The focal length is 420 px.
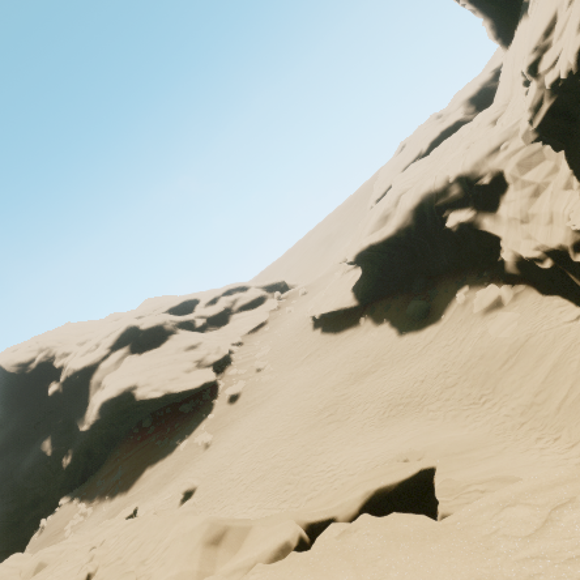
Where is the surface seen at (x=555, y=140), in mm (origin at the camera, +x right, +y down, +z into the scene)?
(10678, -5985, 18690)

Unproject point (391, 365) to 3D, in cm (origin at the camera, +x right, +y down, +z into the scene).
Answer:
(634, 490, 2725)

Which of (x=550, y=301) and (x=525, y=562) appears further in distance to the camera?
(x=550, y=301)

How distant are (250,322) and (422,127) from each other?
95.8ft

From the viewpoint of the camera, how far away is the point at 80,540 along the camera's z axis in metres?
14.6

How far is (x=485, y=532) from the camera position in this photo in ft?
13.7

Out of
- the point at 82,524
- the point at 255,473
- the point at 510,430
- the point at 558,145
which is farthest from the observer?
the point at 82,524

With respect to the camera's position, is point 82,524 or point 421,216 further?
point 82,524

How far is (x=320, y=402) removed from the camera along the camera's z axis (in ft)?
90.4

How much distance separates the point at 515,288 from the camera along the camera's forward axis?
23025 mm

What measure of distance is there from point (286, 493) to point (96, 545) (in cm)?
933

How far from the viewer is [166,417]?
40.5 meters

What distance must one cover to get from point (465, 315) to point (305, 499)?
45.6 ft

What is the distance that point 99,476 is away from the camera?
3968cm

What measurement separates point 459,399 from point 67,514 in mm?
38140

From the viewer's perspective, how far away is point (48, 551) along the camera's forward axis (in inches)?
561

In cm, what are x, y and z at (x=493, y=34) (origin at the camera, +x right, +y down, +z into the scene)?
(1434, -1818, 3306)

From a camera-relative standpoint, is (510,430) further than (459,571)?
Yes

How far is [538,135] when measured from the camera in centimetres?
1815

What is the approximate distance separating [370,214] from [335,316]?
31.0ft

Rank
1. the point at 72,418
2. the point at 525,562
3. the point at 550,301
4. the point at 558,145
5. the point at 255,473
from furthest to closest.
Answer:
the point at 72,418
the point at 255,473
the point at 550,301
the point at 558,145
the point at 525,562

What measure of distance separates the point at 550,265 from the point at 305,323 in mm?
26579

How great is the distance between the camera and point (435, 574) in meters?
3.82
